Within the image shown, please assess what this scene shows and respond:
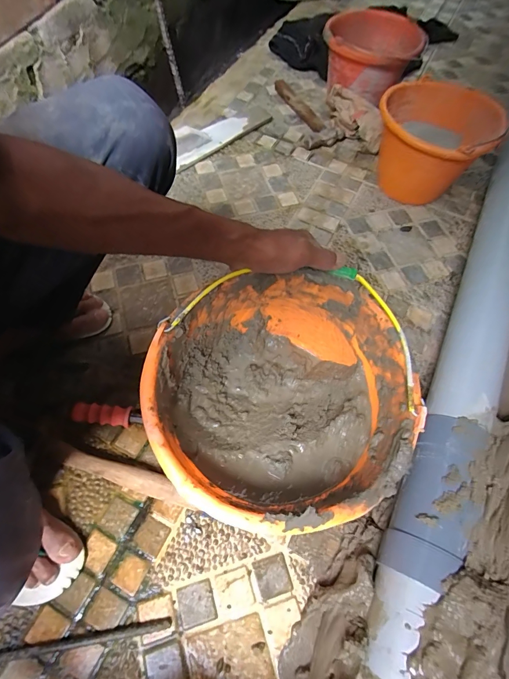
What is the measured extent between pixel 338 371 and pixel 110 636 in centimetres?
45.8

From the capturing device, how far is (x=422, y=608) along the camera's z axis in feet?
1.19

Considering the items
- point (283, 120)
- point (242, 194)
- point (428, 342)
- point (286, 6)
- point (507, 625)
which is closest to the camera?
point (507, 625)

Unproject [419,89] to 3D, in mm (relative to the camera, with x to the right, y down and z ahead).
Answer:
(367, -558, 803)

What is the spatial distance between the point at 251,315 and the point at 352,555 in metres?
0.36

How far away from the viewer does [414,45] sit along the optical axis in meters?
0.93

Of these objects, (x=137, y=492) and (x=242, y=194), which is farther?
(x=242, y=194)

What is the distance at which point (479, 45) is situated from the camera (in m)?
1.30

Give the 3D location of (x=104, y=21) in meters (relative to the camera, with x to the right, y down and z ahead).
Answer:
(-0.397, -0.829, 0.903)

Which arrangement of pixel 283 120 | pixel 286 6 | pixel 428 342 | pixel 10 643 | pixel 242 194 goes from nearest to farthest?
1. pixel 10 643
2. pixel 428 342
3. pixel 242 194
4. pixel 283 120
5. pixel 286 6

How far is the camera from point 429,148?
2.275 ft

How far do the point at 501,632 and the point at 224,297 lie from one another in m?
0.46

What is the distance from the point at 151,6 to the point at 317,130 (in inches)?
23.79

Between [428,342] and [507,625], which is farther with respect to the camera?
[428,342]

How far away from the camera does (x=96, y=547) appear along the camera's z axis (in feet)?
1.47

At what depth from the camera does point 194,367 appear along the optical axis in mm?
457

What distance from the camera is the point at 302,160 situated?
897 mm

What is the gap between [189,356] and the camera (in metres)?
0.44

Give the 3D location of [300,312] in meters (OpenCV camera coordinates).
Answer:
(0.063, -0.037, 0.485)

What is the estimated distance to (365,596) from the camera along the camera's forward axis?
1.313 ft

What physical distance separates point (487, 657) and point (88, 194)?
0.59m

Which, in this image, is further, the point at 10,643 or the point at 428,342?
the point at 428,342

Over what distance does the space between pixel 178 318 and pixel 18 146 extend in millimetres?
202
